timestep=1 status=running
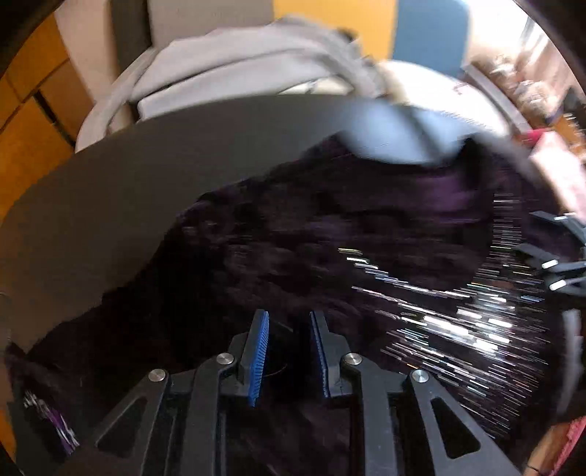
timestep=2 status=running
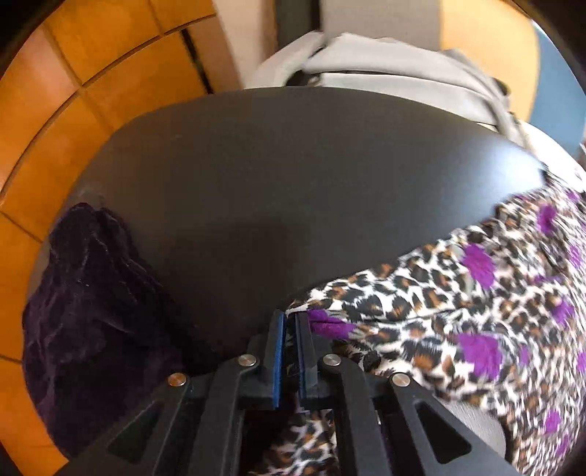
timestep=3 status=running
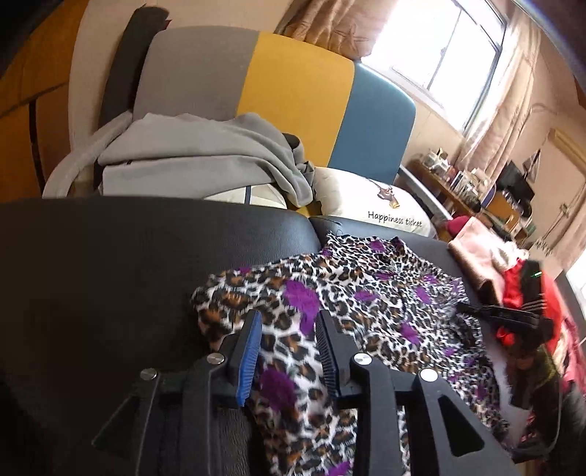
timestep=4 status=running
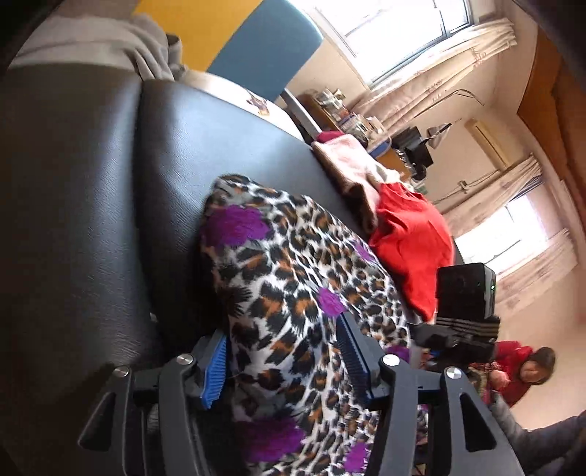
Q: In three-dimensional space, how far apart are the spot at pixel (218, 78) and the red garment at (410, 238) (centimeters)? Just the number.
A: 74.1
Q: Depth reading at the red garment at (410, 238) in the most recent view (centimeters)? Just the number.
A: 44.6
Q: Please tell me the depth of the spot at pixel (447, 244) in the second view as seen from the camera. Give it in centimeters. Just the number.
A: 15.2
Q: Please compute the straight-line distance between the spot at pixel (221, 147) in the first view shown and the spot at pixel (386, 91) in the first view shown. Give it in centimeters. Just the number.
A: 54.7
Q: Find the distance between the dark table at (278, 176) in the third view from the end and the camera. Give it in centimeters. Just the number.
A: 19.3
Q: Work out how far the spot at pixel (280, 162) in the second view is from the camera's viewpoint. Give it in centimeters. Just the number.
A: 20.0
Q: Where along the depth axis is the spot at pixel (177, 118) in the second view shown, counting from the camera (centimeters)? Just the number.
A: 25.2
